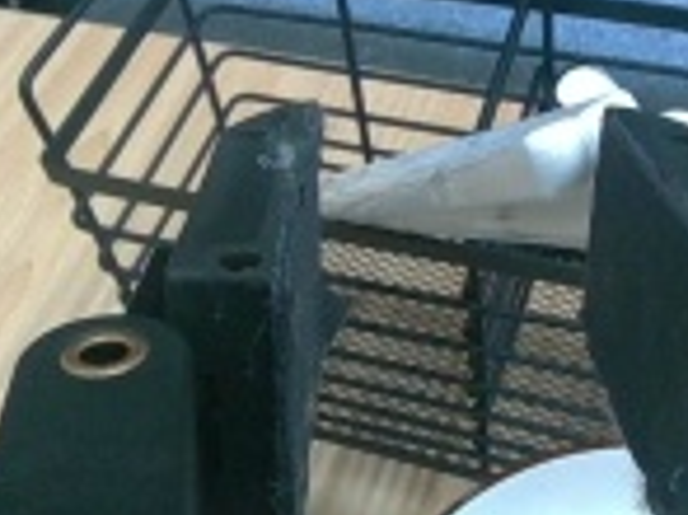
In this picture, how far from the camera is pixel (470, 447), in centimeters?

29.9

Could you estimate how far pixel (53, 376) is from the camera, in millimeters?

68

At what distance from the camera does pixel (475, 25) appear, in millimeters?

1131

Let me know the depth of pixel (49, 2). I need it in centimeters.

149.8

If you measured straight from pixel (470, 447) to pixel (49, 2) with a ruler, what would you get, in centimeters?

136.1

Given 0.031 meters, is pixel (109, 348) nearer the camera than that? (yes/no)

No.

